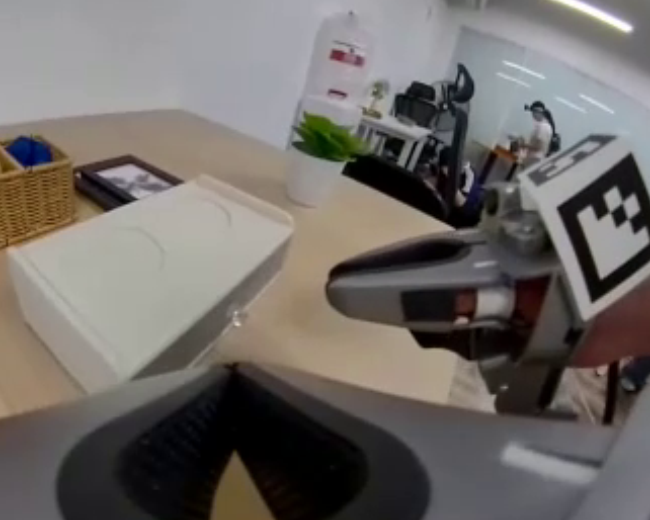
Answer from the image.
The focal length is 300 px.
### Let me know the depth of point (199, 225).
26.9 cm

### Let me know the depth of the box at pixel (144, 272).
19.6 cm

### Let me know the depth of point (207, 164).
57.7 cm

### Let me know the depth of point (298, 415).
7.9 cm

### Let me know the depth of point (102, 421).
5.6 cm

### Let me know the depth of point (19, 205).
21.2 cm

